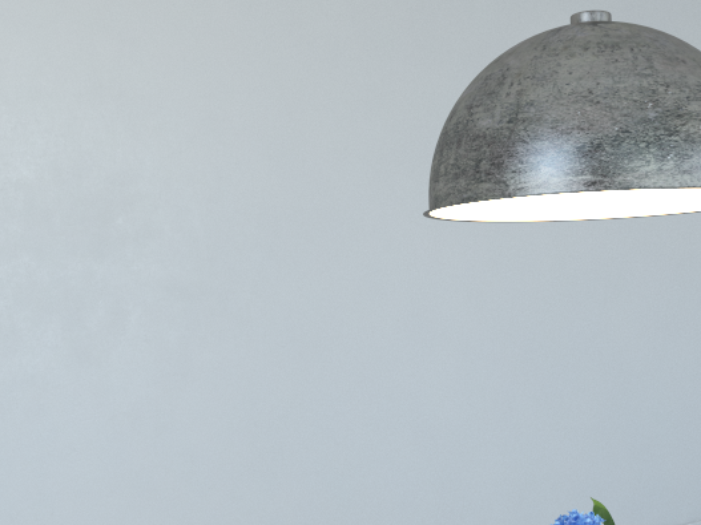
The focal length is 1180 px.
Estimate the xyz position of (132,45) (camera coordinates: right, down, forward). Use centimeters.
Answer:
(-85, -85, 476)

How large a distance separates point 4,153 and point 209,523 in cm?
166

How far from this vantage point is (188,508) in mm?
4773

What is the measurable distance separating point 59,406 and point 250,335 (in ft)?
2.85

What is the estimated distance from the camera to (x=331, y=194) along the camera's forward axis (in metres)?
5.28

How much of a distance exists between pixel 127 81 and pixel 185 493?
1.65m

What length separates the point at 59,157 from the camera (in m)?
4.56

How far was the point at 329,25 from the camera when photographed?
5.33 meters

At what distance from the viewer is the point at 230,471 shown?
4900 millimetres

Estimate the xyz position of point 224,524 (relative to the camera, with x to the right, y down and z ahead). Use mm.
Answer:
(-518, 1080, 4863)

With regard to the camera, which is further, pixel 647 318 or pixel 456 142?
pixel 647 318

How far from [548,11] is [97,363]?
306 cm

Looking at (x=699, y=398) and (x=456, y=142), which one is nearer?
(x=456, y=142)

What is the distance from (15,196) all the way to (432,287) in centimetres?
201

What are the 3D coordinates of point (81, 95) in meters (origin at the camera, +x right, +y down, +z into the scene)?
(-1.02, -0.64, 4.63)

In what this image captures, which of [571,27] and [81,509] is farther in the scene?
[81,509]

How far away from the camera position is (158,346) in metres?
4.74

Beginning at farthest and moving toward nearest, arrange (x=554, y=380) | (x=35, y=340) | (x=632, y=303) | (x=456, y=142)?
(x=632, y=303), (x=554, y=380), (x=35, y=340), (x=456, y=142)

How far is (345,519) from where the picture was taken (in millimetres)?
5220

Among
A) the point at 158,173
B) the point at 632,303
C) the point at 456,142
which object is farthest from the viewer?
the point at 632,303

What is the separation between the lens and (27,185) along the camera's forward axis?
4.48 m

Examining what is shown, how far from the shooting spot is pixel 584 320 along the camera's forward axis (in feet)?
20.3

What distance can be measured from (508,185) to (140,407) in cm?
317
